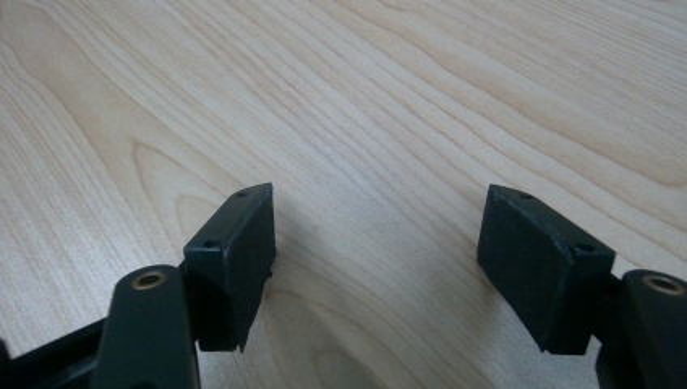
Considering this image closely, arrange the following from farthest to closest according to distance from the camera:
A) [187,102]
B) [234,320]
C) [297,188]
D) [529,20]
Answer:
[529,20]
[187,102]
[297,188]
[234,320]

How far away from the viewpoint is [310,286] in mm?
104

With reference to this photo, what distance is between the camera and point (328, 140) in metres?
0.13

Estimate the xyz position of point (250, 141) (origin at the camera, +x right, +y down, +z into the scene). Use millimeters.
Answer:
(-34, -19, 130)

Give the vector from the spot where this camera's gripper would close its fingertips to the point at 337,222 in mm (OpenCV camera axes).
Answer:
(-10, 3, 1)

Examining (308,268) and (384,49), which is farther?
(384,49)

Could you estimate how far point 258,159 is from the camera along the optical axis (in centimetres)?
12.6

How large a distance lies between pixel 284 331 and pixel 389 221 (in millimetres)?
46

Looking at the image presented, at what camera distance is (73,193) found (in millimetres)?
120

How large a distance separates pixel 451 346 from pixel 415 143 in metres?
0.07

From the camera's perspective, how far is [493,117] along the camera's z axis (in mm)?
135

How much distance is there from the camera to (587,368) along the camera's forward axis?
8.8 cm

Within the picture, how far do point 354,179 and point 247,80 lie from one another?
65mm

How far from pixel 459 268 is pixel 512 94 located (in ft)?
0.26

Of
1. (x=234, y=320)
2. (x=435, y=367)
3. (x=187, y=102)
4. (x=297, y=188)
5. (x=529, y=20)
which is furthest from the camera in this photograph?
(x=529, y=20)

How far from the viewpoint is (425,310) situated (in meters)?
0.10

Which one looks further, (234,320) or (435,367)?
(435,367)

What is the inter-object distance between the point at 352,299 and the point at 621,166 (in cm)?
10.6

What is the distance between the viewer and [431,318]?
99 mm

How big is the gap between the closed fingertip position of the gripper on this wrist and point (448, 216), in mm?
25

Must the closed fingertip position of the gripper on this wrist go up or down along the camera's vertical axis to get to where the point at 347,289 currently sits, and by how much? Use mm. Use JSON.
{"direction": "down", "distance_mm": 21}

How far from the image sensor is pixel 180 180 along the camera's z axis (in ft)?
0.40

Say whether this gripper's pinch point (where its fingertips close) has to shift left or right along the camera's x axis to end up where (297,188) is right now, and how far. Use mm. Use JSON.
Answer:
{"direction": "left", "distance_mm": 24}

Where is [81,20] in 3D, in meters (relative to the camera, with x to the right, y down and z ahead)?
(-0.125, -0.083, 0.168)

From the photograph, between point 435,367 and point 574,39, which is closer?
point 435,367

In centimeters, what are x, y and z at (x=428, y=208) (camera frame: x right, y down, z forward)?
(2.8, 0.5, 11.6)

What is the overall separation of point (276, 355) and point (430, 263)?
0.05 m
